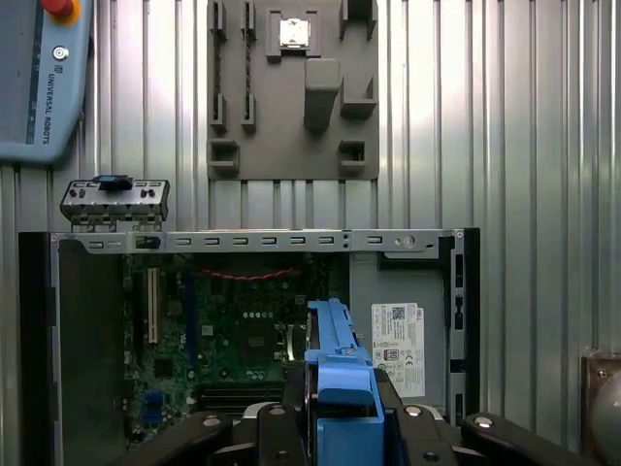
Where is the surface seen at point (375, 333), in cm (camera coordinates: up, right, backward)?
(-7.8, 5.3, -31.3)

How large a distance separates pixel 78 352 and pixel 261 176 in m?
0.26

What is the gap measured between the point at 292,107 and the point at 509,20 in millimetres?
290

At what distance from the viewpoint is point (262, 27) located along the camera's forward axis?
45.1 cm

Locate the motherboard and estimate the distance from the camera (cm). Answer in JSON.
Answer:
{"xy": [232, 340], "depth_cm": 45.3}

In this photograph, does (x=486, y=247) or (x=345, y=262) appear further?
(x=486, y=247)

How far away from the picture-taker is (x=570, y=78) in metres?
0.47

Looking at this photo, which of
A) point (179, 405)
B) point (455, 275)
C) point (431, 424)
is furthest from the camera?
point (179, 405)

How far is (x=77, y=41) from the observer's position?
427 millimetres

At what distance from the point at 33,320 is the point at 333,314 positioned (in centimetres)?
24.3

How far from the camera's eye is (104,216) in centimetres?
34.0

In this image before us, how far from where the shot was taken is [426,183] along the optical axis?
0.47 m

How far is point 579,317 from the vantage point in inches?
18.51

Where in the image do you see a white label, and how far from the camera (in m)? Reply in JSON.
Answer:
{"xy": [399, 349], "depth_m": 0.314}

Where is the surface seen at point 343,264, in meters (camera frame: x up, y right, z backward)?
(-0.025, 0.031, -0.372)

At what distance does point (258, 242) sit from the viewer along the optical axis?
296 mm

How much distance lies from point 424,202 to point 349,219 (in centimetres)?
9.4

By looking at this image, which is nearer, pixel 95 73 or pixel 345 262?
pixel 345 262

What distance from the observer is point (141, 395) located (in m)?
0.45

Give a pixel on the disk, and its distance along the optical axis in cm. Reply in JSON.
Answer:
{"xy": [329, 340], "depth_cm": 17.5}
